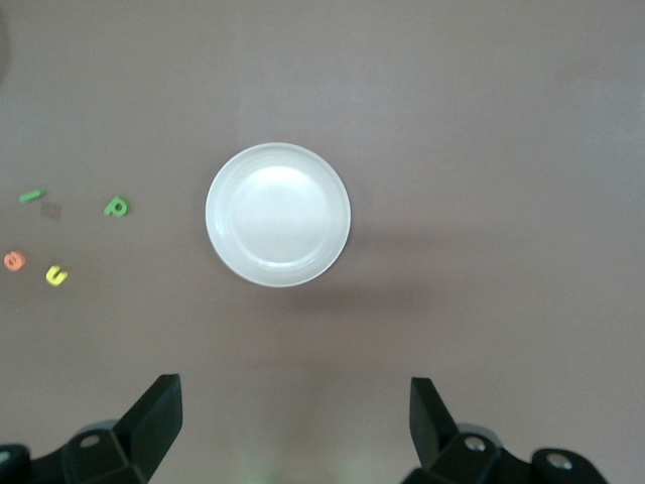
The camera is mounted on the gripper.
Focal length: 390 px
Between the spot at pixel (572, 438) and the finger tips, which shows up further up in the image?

the finger tips

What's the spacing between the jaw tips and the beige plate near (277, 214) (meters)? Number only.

0.408

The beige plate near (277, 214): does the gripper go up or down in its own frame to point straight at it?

up

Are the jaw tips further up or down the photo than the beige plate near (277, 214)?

down

